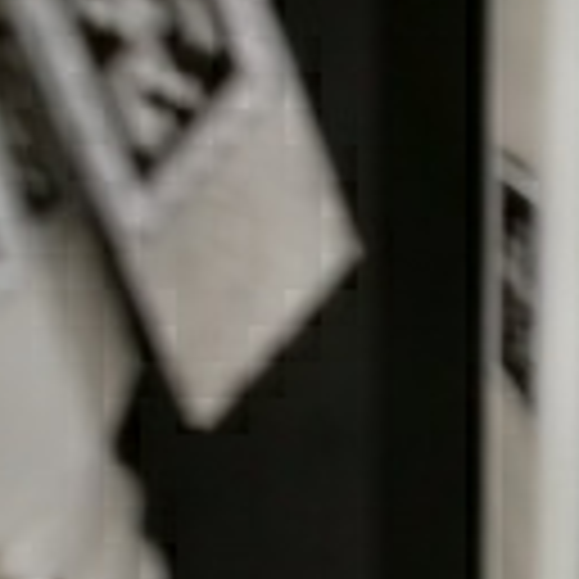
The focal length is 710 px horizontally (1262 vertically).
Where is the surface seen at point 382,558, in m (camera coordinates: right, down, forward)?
(0.019, 0.031, 0.145)

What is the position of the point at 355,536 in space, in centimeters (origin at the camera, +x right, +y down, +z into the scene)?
(1.3, 2.8, 14.4)

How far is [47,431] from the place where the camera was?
0.112 metres

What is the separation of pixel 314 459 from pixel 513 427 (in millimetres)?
39

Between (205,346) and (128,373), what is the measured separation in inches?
1.17

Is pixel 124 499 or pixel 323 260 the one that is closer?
pixel 323 260

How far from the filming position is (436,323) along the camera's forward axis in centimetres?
13.9

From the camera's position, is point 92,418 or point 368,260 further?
point 368,260

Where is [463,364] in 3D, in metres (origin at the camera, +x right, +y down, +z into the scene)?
(0.035, 0.008, 0.140)

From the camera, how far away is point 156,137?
0.107 m

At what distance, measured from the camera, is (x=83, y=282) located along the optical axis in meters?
0.126

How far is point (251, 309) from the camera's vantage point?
0.358 feet

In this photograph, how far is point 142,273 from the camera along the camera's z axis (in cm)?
10.9

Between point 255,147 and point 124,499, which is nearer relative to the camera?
point 255,147

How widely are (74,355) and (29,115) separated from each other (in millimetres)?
25

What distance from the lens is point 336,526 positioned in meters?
0.144

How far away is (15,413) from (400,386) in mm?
70

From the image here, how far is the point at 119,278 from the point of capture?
13.8cm

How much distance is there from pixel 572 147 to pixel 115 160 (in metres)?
0.068

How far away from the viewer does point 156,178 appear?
0.352 feet

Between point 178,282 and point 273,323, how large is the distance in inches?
0.58
